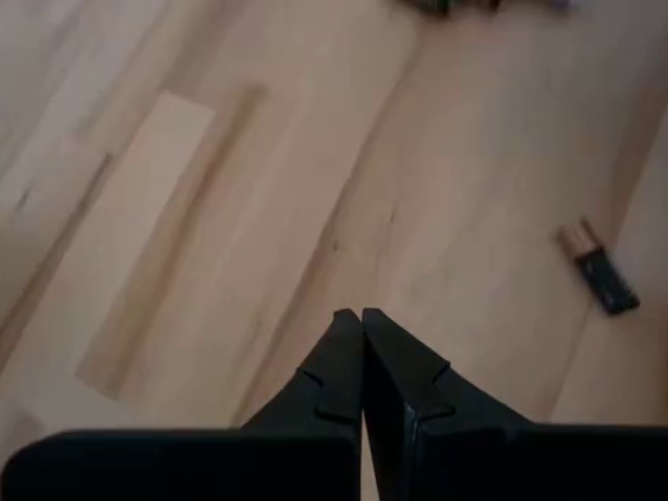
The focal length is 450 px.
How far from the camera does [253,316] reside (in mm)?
239

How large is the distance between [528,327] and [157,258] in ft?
0.657

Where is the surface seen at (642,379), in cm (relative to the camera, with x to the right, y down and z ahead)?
(14.4, 6.0, 21.7)

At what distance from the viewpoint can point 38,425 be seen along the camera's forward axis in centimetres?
23.4

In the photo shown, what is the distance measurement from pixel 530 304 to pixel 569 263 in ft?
0.095

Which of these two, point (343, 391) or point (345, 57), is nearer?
point (343, 391)

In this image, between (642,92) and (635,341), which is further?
(642,92)

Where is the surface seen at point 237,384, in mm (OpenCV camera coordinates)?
(-51, 70, 231)

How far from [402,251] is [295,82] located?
0.398 ft

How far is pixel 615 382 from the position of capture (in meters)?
0.217

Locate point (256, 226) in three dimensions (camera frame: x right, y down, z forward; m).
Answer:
(-0.044, -0.014, 0.251)

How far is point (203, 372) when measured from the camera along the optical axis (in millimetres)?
234

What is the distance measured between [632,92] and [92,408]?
1.108 ft

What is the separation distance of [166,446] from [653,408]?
24.7 cm

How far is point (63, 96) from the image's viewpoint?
28.4cm

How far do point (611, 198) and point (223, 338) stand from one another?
21.5cm

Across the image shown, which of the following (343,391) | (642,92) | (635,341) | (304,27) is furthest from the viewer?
(304,27)

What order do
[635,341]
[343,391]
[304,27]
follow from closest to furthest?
1. [343,391]
2. [635,341]
3. [304,27]

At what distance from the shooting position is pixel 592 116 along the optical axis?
0.820ft

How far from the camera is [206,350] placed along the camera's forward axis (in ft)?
0.775

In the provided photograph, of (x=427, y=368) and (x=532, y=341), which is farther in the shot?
(x=532, y=341)

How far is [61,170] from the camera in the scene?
0.889 ft

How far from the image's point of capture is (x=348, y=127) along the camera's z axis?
261mm
